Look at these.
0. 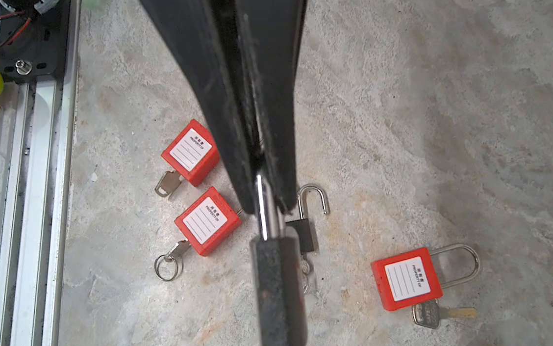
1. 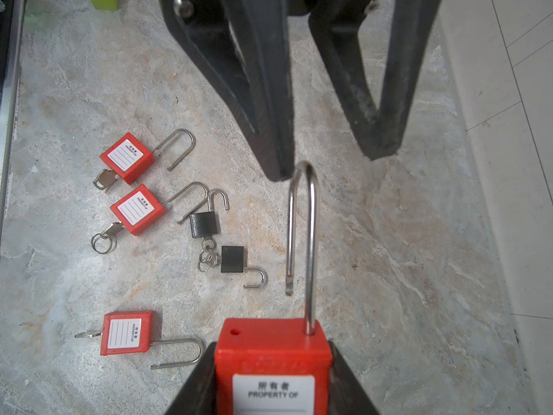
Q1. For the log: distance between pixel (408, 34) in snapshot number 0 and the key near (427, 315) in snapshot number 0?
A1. Around 255 mm, point to point.

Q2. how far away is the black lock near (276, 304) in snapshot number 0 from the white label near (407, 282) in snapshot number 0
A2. About 217 mm apart.

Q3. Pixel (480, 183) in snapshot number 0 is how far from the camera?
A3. About 298 mm from the camera.

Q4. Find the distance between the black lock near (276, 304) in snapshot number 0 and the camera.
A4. Roughly 80 mm.

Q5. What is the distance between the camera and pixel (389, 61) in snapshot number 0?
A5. Looks like 338 mm.

